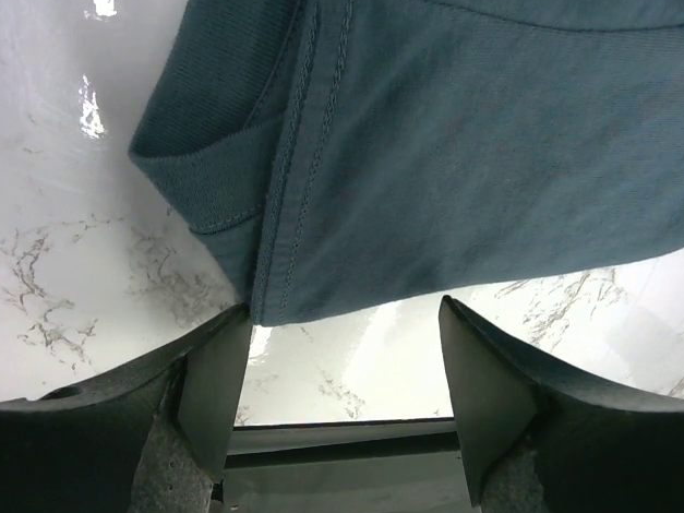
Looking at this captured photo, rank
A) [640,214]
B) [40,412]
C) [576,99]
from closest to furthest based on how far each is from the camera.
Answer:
[40,412] < [576,99] < [640,214]

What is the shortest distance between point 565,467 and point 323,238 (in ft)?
0.280

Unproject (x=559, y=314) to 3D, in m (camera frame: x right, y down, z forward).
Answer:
(0.103, 0.028, 0.201)

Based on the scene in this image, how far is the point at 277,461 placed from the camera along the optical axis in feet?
0.722

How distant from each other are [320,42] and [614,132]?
0.097 m

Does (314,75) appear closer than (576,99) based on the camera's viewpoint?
Yes

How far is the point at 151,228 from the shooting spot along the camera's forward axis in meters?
0.123

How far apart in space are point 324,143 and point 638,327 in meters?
0.214

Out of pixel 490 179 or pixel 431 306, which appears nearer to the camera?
pixel 490 179

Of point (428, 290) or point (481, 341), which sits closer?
point (481, 341)

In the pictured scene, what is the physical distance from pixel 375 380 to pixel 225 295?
3.46 inches

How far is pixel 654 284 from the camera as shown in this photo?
0.205 metres

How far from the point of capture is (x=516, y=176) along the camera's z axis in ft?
0.438

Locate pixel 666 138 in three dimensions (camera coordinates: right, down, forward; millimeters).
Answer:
(105, -38, 136)

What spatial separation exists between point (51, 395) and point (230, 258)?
0.062 m

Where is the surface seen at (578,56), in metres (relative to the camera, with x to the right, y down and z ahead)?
(0.065, -0.055, 0.115)

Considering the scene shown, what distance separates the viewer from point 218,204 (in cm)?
11.7

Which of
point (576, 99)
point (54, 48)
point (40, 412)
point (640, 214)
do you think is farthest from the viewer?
point (640, 214)

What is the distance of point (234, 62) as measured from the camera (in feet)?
0.328

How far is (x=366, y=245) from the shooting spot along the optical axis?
0.136 metres

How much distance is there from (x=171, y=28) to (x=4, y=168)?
0.176ft

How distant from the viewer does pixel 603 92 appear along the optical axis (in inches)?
4.87

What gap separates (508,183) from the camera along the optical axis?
0.135m
